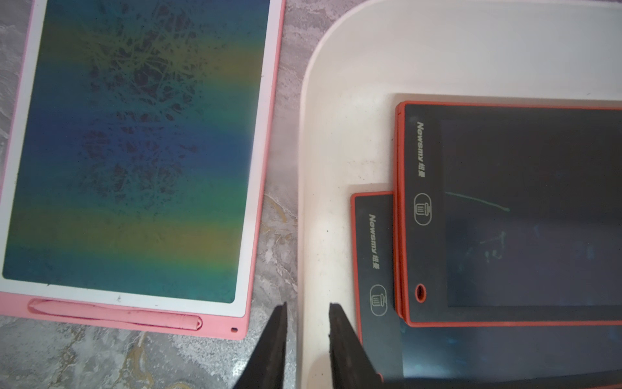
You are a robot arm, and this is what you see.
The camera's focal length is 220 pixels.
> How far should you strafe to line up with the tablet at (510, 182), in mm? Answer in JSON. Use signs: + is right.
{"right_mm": 143}
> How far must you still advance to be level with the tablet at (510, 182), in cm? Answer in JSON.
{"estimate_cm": 7.8}
